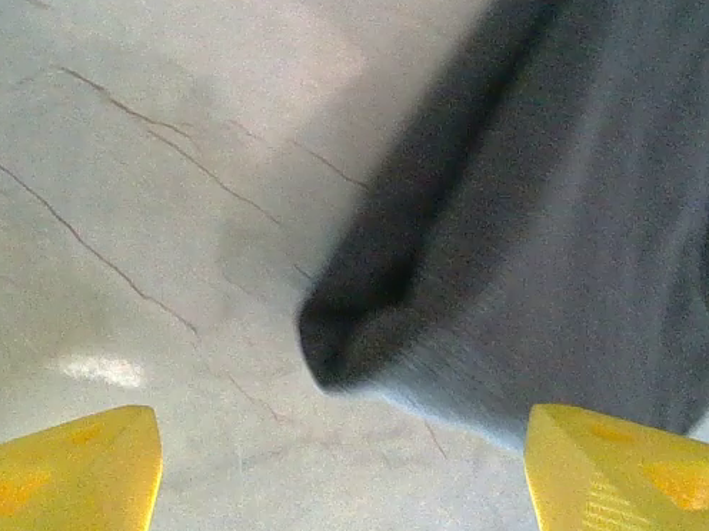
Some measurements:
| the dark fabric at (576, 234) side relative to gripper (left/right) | Right |
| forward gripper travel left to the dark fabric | 5.7 cm |
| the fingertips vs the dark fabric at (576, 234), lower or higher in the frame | Lower |
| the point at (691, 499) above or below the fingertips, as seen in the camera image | Below |
